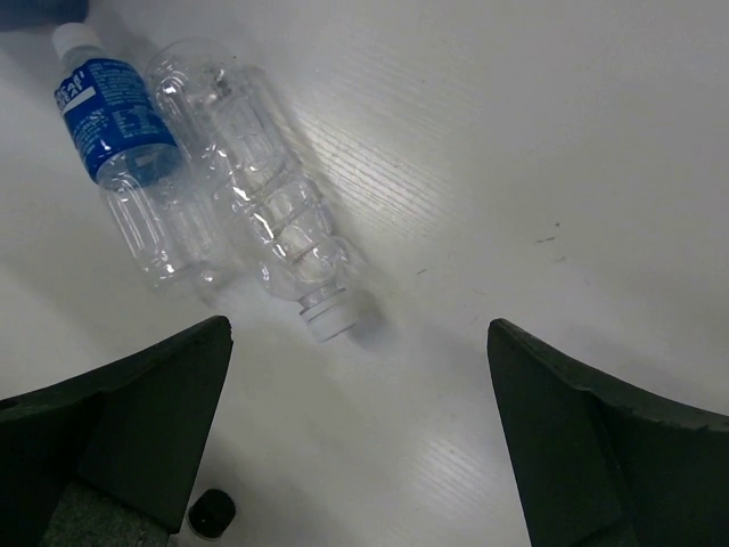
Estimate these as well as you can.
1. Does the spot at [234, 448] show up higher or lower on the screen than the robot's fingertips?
lower
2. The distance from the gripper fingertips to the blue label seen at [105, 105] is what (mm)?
256 mm
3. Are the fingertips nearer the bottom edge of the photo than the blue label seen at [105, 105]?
yes
